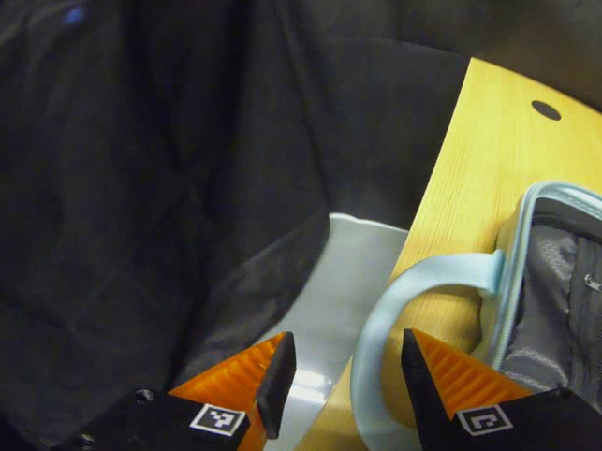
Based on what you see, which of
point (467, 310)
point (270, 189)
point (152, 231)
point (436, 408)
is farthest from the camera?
point (270, 189)

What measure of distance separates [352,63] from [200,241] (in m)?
0.48

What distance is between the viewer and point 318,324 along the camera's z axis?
72.9 centimetres

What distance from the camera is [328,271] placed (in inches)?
31.87

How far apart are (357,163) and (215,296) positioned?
491 millimetres

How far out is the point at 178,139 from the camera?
405 millimetres

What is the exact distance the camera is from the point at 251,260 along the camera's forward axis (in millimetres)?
680

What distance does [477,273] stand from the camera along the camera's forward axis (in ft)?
0.50

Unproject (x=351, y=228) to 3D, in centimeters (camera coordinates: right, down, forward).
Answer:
(14.9, 1.1, 87.7)

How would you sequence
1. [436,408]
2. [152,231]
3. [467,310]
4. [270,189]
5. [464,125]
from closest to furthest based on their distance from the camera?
[436,408]
[467,310]
[464,125]
[152,231]
[270,189]

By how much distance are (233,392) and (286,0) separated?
612 mm

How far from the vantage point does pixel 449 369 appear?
9.1cm

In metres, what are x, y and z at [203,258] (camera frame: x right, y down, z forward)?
(-0.189, 0.072, 0.554)

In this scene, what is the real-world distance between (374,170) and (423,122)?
20.5 centimetres

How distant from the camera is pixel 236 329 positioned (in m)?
0.64

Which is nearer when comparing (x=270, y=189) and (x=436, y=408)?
(x=436, y=408)

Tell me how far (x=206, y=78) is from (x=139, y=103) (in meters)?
0.13

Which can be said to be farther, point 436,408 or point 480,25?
point 480,25

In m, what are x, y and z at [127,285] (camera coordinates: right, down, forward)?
(-0.266, 0.103, 0.393)

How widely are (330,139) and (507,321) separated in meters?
0.64

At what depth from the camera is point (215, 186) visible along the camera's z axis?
521 mm

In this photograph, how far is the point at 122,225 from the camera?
0.36 meters
